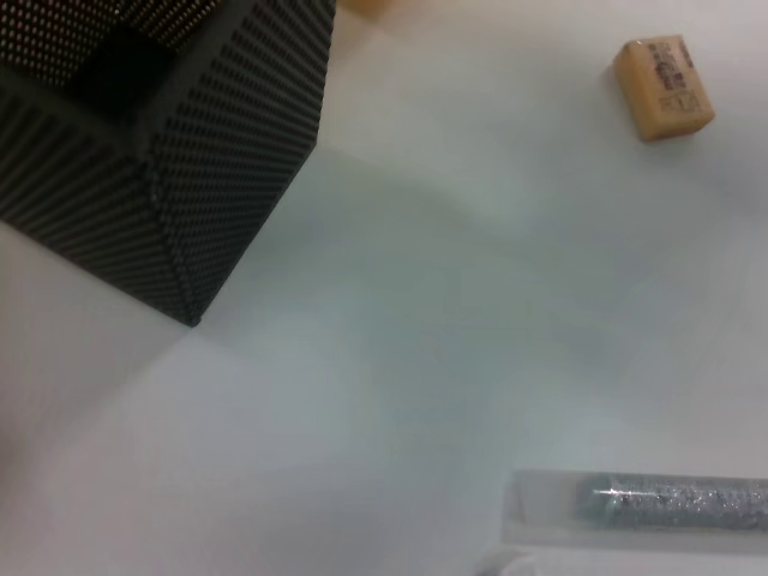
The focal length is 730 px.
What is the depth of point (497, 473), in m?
0.21
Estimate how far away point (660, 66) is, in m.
0.24
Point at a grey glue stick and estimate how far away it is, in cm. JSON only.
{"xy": [672, 502], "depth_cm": 20.2}
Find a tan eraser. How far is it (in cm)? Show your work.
Pixel: (663, 88)
Opposite edges: (642, 40), (682, 136)
Span in the image = √((682 - 642)² + (136 - 40)²) = 104 px
Actual span ≈ 3.5 cm
Distance = focal length × actual span / span in the image = 730 × 3.5 / 104 = 24.6 cm
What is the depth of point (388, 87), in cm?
24.2
